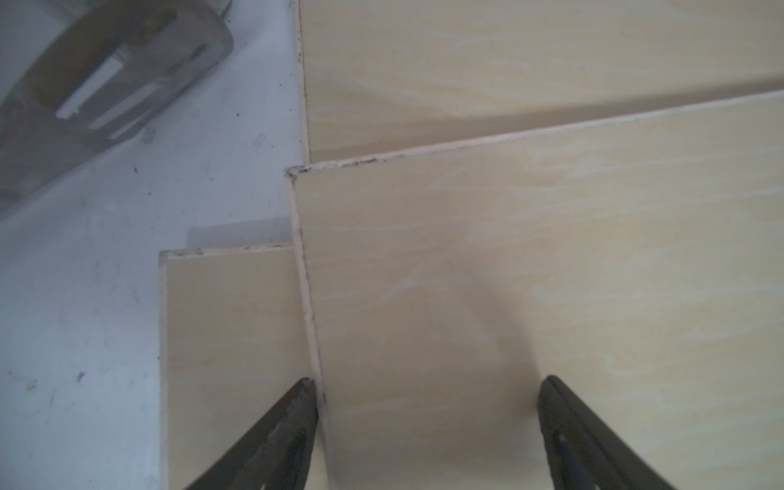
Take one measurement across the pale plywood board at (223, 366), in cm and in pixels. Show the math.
True size ≈ 5.8 cm
Endpoints: (161, 367), (309, 366)
Size in pixels = √((309 − 161)² + (367 − 366)²) = 148 px
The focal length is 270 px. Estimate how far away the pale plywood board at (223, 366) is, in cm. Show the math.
Distance from the camera = focal length × true size / size in pixels = 270 × 5.8 / 148 = 10.6 cm
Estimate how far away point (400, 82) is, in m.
0.112
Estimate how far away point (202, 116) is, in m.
0.116
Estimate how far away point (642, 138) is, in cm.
10.6
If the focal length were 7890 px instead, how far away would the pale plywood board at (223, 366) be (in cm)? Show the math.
Distance from the camera = focal length × true size / size in pixels = 7890 × 5.8 / 148 = 309.2 cm
